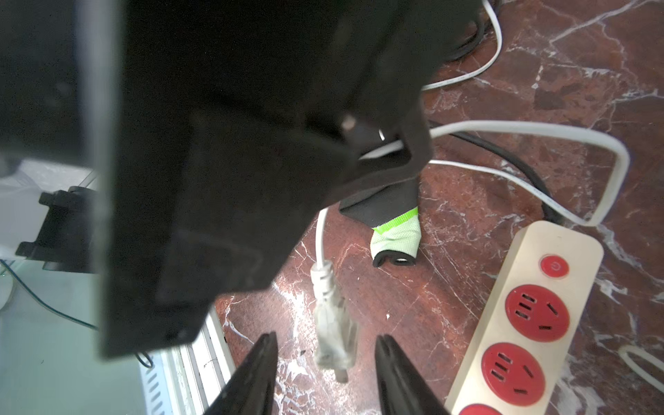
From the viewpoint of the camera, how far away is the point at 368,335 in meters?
0.235

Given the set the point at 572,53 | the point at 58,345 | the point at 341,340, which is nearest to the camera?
the point at 341,340

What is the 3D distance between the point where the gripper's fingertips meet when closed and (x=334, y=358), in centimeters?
1.6

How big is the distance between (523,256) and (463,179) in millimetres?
88

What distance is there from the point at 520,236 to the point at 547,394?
104mm

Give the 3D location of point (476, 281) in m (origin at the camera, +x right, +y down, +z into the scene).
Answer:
(0.141, 0.062, 0.216)

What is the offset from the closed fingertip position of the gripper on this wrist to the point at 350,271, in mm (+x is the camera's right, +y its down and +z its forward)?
(29, 14, 165)

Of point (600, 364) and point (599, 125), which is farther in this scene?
point (599, 125)

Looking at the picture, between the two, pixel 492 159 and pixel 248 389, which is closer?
pixel 248 389

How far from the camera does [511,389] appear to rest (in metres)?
0.165

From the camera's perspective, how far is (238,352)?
0.918 feet

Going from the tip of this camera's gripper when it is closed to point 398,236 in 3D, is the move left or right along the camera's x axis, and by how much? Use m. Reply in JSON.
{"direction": "right", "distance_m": 0.075}

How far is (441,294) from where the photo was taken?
0.223 meters

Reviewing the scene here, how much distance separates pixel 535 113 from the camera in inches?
9.43

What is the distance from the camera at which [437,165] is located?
0.260 meters

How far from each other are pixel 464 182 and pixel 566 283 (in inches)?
4.34

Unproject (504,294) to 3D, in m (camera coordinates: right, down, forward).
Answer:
(0.142, 0.062, 0.183)

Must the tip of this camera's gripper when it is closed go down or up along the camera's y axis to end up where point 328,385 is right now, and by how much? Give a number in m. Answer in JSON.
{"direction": "down", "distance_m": 0.114}

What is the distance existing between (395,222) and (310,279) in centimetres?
11.5

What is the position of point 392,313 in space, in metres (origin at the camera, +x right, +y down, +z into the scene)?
(0.069, 0.097, 0.233)

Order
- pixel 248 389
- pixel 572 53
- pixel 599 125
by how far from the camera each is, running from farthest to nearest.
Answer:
1. pixel 572 53
2. pixel 599 125
3. pixel 248 389

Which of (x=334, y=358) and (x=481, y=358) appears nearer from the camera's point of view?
(x=334, y=358)

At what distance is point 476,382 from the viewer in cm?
17.4

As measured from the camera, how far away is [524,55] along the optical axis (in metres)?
0.261

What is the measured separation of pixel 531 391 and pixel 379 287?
126 millimetres

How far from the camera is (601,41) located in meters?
0.237

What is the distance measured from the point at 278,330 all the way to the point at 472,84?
34.9 cm
